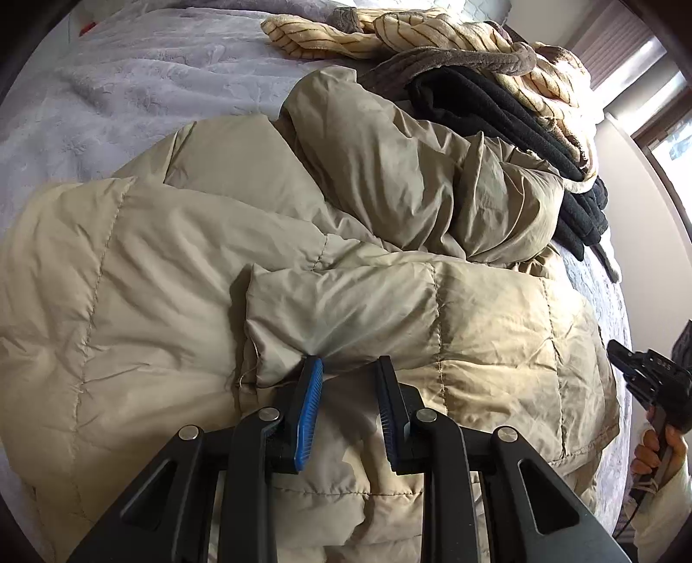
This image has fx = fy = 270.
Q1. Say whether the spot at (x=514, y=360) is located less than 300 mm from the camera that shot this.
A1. Yes

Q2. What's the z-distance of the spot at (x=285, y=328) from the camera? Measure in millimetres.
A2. 99

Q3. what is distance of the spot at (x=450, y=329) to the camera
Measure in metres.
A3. 0.120

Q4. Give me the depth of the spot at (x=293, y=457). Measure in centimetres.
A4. 6.2

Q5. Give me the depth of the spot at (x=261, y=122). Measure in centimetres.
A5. 12.1

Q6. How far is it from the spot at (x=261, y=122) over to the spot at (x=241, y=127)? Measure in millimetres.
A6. 12

